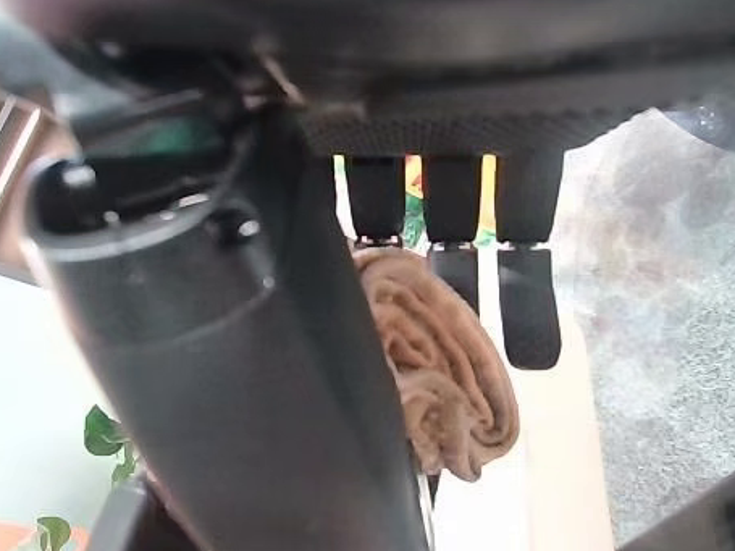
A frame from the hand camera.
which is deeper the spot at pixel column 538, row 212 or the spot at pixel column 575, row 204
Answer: The farther one is the spot at pixel column 575, row 204.
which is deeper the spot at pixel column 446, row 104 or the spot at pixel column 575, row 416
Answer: The farther one is the spot at pixel column 575, row 416.
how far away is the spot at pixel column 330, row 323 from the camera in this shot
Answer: Approximately 7.0 cm.
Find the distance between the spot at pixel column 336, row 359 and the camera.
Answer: About 7.1 cm from the camera.
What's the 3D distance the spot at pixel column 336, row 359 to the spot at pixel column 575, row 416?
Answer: Looks like 27.8 cm.
